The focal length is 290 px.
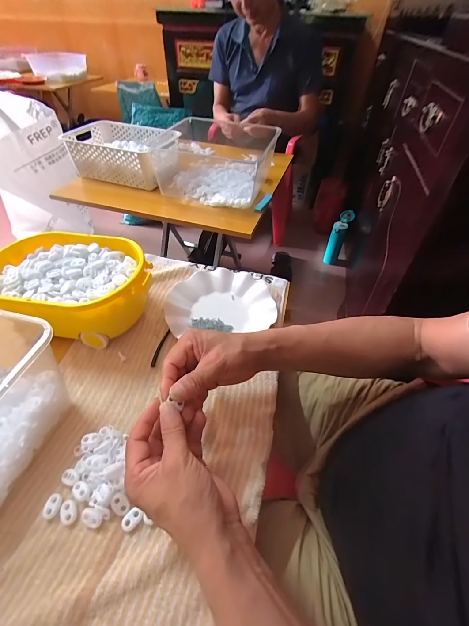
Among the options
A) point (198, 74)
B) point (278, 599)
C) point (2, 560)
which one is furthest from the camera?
point (198, 74)

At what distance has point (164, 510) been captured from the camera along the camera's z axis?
0.811 ft

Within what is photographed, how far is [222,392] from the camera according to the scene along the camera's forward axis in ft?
1.36

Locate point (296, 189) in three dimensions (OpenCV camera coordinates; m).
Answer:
(0.397, -0.786, 1.821)

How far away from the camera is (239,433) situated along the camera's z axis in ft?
1.23

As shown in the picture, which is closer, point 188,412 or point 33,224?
point 188,412

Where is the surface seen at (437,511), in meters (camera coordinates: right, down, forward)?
(0.175, 0.170, 0.261)

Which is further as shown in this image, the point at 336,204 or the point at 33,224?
the point at 336,204

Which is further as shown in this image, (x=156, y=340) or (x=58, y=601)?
(x=156, y=340)

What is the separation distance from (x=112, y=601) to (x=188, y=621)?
0.233ft

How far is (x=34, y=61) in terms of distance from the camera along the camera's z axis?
1.94 m

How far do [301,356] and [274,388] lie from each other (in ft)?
0.26

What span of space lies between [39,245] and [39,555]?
41.9 centimetres

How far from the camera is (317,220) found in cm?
160.7

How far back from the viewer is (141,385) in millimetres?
419

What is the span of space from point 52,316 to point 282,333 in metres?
0.31

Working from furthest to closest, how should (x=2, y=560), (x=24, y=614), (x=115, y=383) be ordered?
1. (x=115, y=383)
2. (x=2, y=560)
3. (x=24, y=614)

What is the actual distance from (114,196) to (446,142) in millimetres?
771

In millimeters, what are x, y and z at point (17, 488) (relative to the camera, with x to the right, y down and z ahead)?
(-241, 194, 337)

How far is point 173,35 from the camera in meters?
1.32

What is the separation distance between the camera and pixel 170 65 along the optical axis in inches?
56.53

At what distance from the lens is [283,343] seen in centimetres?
36.1

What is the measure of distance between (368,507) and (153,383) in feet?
0.97
